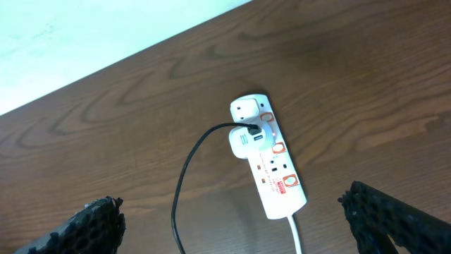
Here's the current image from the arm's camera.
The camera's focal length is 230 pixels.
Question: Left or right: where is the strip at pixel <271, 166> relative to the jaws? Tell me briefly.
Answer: Right, I think.

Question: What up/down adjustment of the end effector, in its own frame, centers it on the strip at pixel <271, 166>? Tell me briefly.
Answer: It's 138 millimeters down.

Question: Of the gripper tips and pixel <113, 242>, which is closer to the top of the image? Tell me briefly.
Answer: The gripper tips are closer to the top edge than pixel <113, 242>.

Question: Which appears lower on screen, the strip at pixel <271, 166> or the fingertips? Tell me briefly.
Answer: In the camera image, the fingertips appear lower than the strip at pixel <271, 166>.

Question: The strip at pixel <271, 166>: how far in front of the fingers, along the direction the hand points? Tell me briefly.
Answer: Close to 234 millimeters.

